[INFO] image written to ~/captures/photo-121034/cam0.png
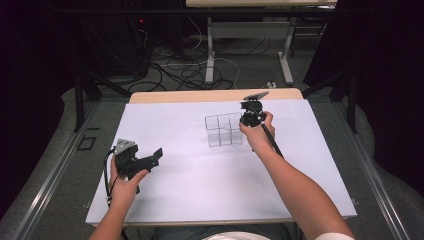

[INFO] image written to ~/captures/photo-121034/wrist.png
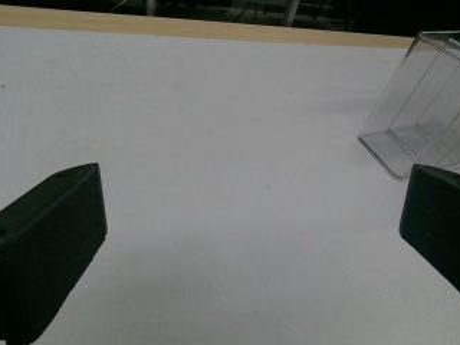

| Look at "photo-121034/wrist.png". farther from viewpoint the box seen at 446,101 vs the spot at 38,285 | The box seen at 446,101. |
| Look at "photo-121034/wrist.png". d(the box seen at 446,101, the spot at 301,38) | 11.9 in. |
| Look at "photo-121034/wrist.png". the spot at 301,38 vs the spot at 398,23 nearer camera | The spot at 301,38. |
